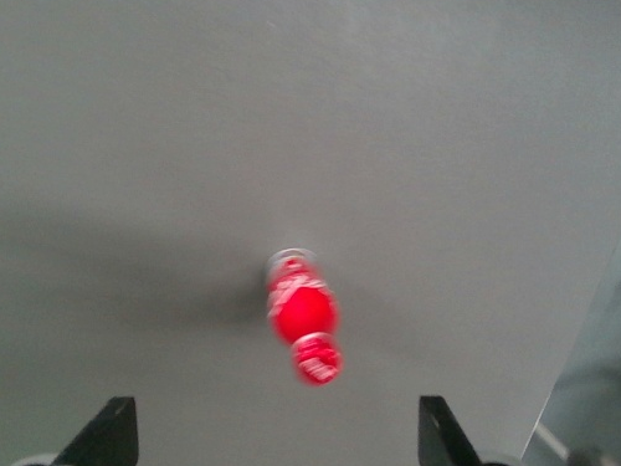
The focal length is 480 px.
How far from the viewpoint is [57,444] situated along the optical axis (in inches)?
19.74

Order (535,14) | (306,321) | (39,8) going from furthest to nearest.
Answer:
(535,14) > (39,8) > (306,321)

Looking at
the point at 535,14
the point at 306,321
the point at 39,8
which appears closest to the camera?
the point at 306,321

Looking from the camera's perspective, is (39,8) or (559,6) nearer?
(39,8)

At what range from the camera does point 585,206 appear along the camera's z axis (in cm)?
52.5

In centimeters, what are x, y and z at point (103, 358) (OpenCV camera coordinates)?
(-21.4, 13.0, 48.7)

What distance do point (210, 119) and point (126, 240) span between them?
143 millimetres

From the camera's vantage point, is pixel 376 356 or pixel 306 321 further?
pixel 376 356

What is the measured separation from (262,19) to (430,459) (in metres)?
0.403

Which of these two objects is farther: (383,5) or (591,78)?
(591,78)

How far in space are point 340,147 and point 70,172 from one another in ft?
0.839

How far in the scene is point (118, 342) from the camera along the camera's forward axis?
48.5cm

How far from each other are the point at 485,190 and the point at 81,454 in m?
0.469

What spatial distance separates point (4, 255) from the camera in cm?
44.8

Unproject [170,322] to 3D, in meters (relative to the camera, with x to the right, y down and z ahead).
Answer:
(-0.144, 0.092, 0.488)

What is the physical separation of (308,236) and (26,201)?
269mm

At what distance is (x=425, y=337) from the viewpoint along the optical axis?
0.534m

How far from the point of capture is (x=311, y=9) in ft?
1.427

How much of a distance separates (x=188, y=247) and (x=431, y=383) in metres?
0.315

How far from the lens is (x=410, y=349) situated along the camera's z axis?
21.06 inches

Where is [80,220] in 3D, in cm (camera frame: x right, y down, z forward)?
(-22.0, -1.2, 45.1)

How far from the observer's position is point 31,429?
49.4cm

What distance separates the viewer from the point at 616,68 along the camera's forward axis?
1.610ft
